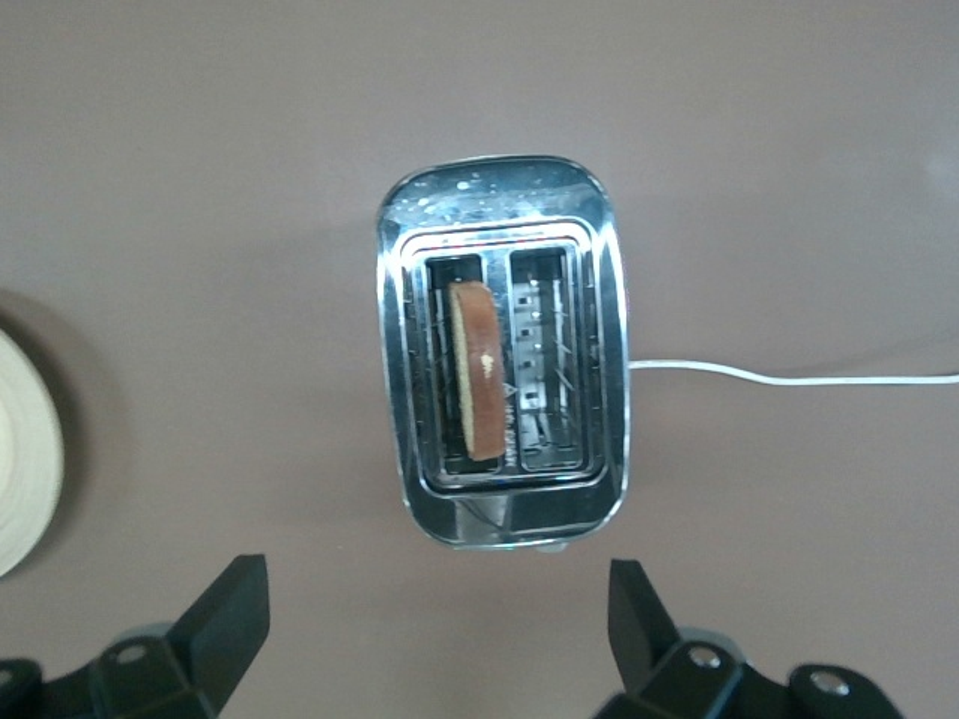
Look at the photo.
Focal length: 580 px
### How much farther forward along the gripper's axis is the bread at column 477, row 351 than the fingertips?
about 0.154 m

